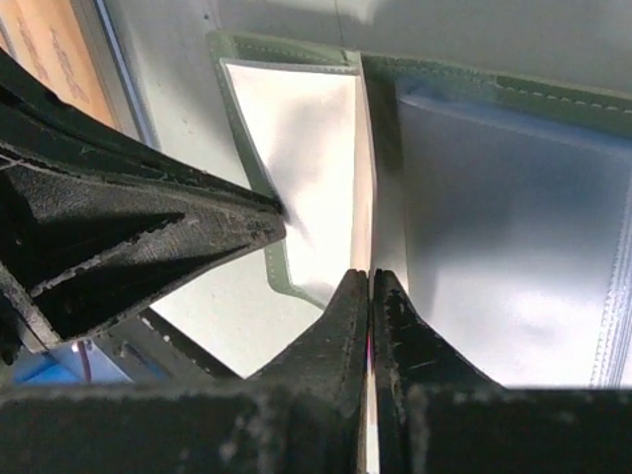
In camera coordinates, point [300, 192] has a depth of 19 cm.
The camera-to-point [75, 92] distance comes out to 26 cm.
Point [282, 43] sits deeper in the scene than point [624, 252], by 5 cm.
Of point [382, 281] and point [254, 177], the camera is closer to point [382, 281].
